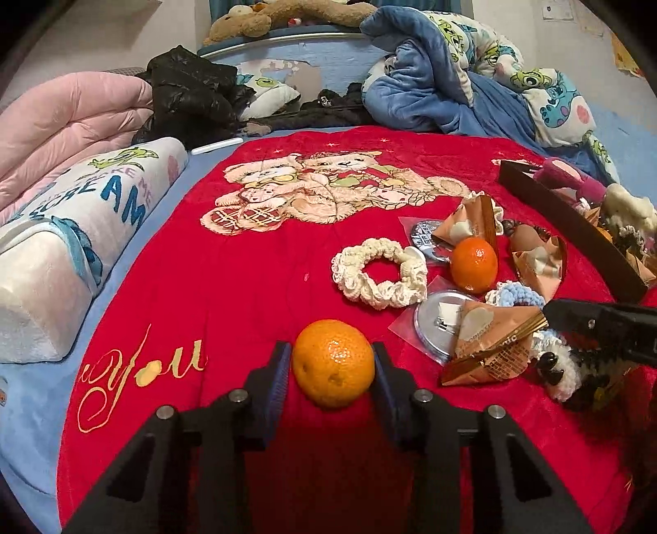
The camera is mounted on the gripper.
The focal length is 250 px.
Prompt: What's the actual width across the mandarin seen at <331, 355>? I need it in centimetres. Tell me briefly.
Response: Something like 3.5 cm.

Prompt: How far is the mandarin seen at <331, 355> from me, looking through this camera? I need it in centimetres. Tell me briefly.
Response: Close to 9.5 cm.

